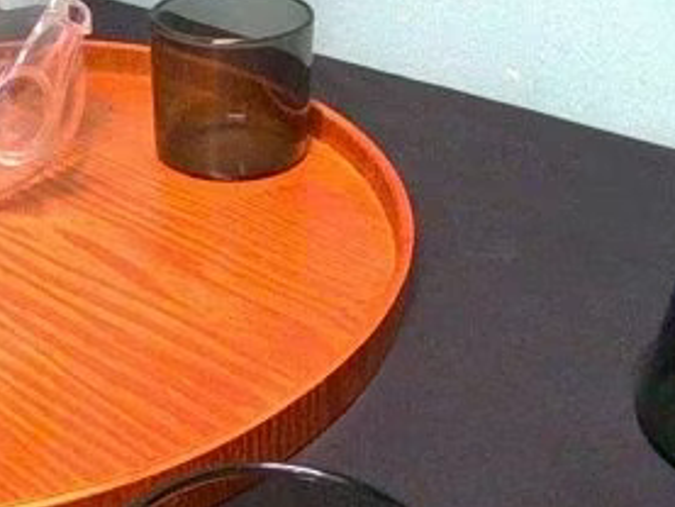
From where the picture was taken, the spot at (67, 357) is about 11.4 inches away.
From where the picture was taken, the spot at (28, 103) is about 13.5 inches away.
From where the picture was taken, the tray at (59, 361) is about 11.3 inches away.
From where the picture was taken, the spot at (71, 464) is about 9.8 inches away.
